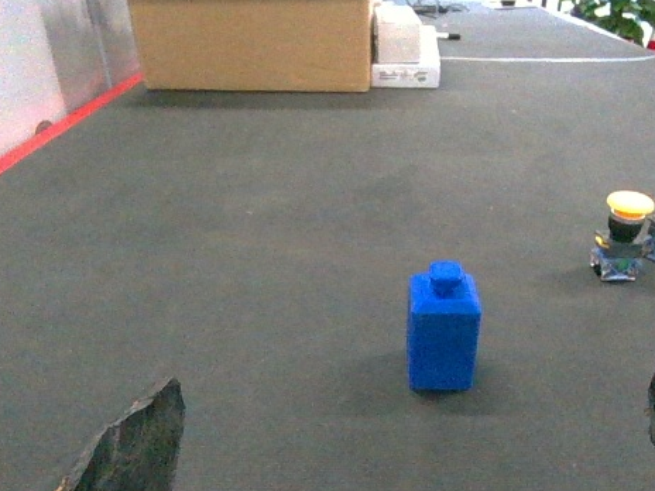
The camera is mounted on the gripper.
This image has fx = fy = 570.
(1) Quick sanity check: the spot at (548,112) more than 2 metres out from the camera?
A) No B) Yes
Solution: A
